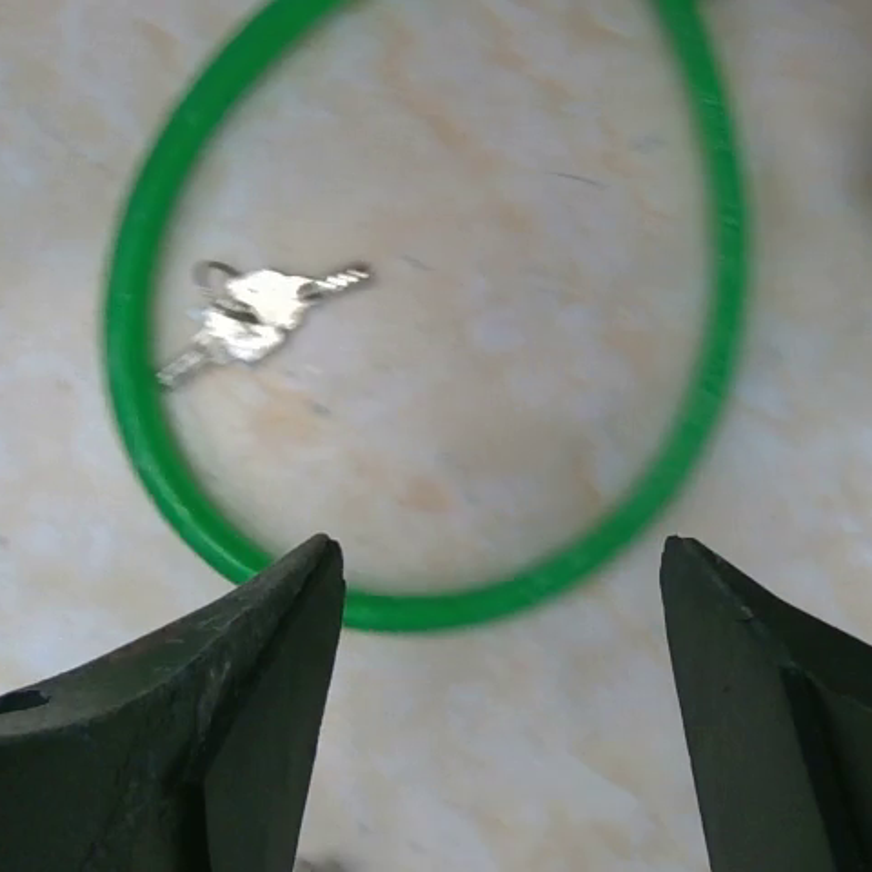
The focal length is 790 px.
Along the tool axis, the silver key at pixel (264, 300) sits beyond the tool tip by 4in.
Measured left/right from the fingertips, the silver key at pixel (264, 300) sits 3in left.
